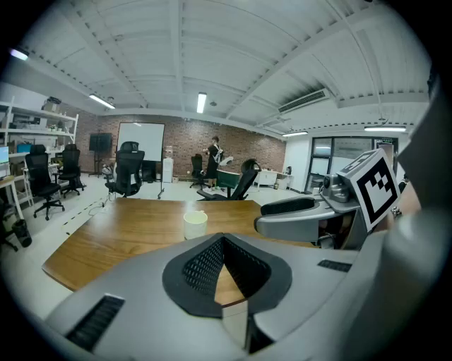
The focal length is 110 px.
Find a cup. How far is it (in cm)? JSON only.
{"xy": [195, 224], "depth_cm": 33.8}
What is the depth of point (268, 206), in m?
0.189
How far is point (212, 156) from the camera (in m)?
3.125
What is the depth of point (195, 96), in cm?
290.2
